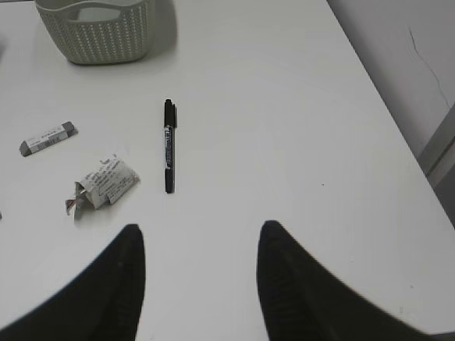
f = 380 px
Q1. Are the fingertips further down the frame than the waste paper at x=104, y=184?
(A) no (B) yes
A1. B

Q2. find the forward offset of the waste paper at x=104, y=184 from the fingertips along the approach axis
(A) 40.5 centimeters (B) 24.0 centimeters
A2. B

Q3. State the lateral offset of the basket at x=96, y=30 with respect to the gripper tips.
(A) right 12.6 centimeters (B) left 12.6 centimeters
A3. B

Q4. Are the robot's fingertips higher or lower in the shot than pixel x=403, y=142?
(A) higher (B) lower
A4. B

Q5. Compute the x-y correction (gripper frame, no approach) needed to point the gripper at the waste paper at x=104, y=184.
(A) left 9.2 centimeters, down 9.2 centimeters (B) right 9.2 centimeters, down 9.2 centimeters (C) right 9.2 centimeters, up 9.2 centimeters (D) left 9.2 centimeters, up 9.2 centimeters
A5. A

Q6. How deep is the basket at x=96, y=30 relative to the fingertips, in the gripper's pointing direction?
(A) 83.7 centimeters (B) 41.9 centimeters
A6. B

